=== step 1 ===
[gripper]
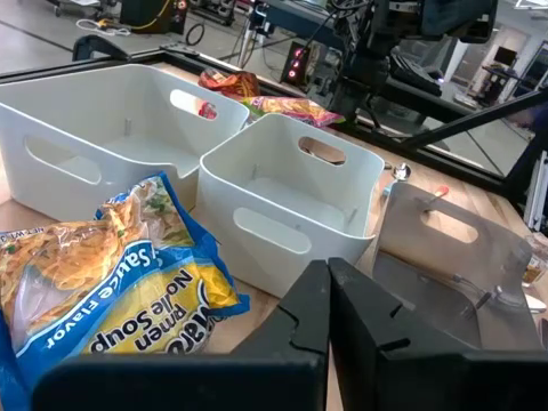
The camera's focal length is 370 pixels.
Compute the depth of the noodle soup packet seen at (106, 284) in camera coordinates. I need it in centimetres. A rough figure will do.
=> 18
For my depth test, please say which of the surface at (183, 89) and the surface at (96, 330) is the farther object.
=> surface at (183, 89)
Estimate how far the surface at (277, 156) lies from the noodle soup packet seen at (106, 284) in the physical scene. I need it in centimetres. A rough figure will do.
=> 28
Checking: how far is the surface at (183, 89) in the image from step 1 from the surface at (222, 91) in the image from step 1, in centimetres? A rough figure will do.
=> 23
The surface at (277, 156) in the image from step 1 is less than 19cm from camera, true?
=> No.
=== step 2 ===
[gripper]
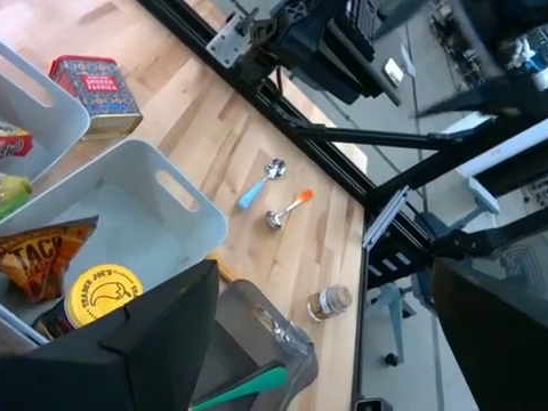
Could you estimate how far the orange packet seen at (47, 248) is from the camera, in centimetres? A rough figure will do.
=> 28
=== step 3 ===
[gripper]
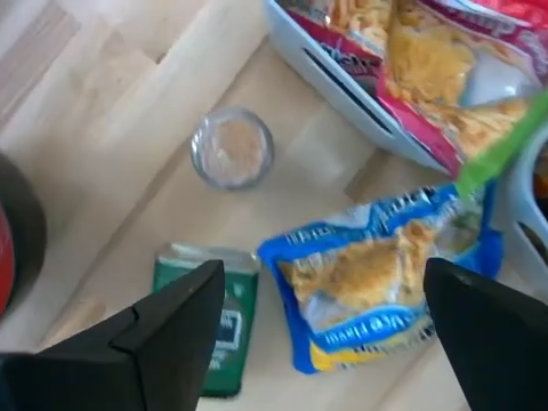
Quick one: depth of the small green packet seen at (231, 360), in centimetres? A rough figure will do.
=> 21
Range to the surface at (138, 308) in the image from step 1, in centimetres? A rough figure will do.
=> 18
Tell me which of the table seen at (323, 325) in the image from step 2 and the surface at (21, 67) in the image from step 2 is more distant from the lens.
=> table seen at (323, 325) in the image from step 2
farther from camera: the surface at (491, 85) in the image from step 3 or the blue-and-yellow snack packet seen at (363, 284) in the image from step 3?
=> blue-and-yellow snack packet seen at (363, 284) in the image from step 3
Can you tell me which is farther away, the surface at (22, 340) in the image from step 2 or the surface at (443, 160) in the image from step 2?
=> surface at (443, 160) in the image from step 2
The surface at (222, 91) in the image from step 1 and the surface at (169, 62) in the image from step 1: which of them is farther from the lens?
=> surface at (169, 62) in the image from step 1
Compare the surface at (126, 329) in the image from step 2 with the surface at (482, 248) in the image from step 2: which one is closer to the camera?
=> surface at (126, 329) in the image from step 2
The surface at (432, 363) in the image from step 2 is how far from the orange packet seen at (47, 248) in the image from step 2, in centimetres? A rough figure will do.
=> 245
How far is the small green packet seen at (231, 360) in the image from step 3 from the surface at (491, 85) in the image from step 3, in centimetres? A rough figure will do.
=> 19
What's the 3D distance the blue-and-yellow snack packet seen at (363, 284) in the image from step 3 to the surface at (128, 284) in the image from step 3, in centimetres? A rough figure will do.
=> 14
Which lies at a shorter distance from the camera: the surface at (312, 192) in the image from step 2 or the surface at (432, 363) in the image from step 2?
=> surface at (312, 192) in the image from step 2
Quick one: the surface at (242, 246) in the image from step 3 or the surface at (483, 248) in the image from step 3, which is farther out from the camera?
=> surface at (242, 246) in the image from step 3
